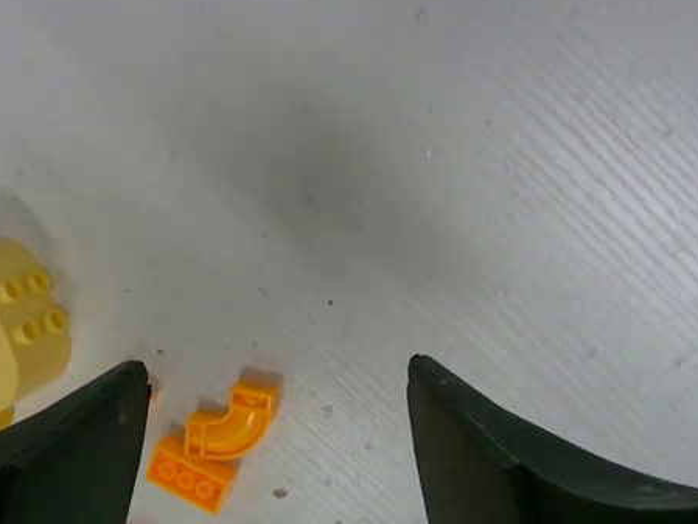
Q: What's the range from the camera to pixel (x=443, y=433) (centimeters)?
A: Roughly 11.2 centimeters.
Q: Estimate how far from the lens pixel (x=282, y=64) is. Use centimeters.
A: Roughly 20.4 centimeters.
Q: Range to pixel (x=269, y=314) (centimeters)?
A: Roughly 21.8 centimeters.
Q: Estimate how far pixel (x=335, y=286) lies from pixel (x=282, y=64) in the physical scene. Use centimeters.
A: Roughly 7.6 centimeters.
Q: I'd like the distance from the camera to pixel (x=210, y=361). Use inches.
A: Roughly 8.8 inches.
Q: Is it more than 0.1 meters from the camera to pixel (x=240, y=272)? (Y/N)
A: Y.
